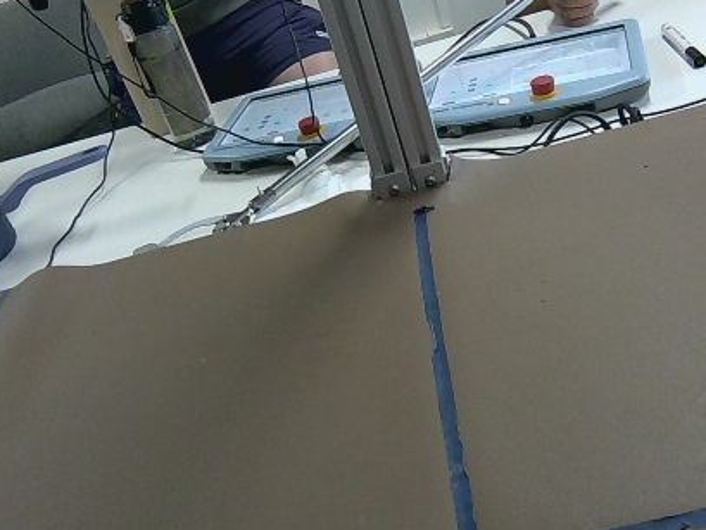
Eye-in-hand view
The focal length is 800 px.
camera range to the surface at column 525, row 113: 0.957 m
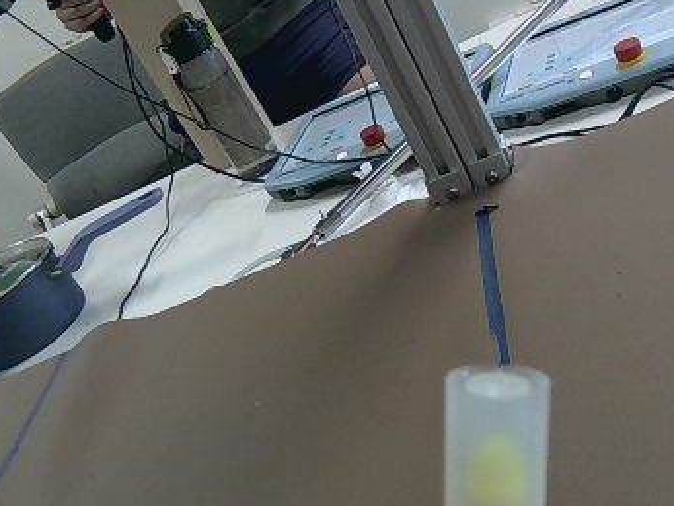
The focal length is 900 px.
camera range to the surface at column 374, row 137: 1.077 m
